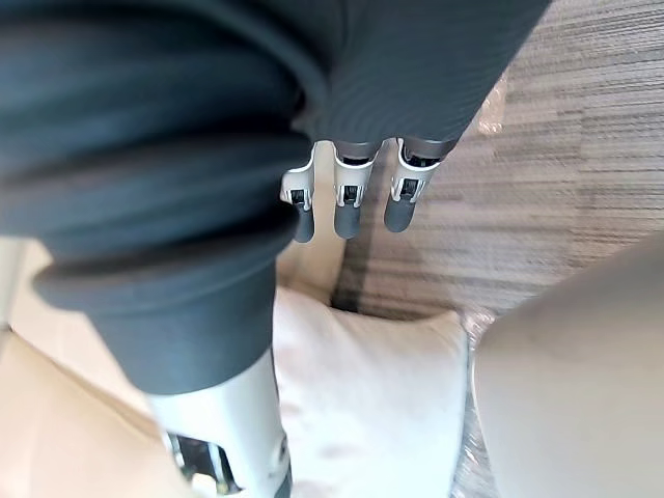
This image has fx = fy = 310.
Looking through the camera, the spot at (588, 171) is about 49.1 cm away.
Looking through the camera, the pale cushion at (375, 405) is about 40.4 cm away.
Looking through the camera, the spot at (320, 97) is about 6.4 cm away.
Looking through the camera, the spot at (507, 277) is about 52.5 cm away.
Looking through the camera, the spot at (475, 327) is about 53.7 cm away.
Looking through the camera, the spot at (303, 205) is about 14.9 cm away.
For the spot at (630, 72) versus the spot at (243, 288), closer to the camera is the spot at (243, 288).
